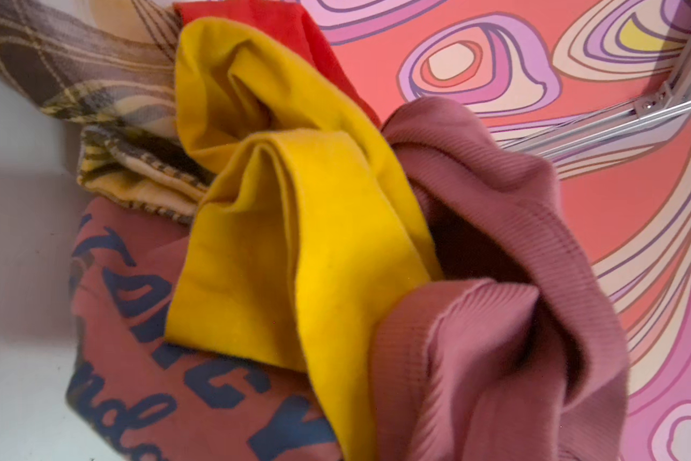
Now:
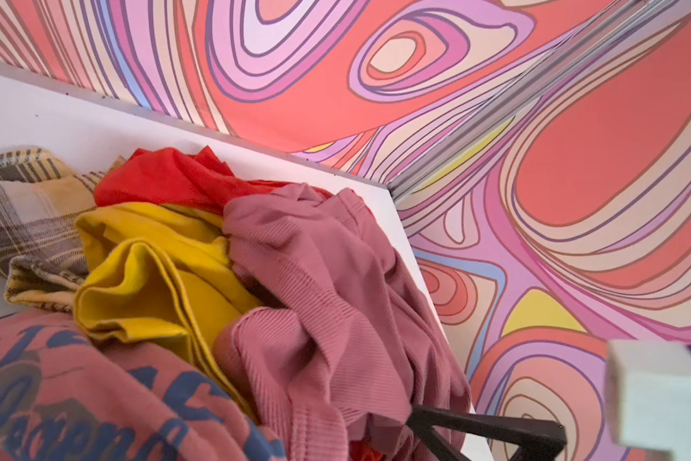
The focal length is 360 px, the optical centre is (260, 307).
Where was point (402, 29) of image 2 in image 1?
[472, 37]
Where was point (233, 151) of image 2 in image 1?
hidden
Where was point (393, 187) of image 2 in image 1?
hidden
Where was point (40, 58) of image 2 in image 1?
out of view
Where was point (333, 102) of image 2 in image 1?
[376, 84]
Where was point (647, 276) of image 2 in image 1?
hidden
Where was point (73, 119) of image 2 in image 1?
out of view
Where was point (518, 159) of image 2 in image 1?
hidden
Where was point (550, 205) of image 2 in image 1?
hidden
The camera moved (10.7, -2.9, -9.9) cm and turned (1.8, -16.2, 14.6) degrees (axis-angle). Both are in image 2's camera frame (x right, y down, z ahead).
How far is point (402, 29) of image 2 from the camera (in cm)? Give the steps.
Match in image 1: (472, 37)
Lens distortion: small, but non-square pixels can throw off triangulation
Depth by eye ≈ 48.0 cm
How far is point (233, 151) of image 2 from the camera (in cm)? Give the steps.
Match in image 1: hidden, so can't triangulate
Depth by eye ≈ 51.2 cm
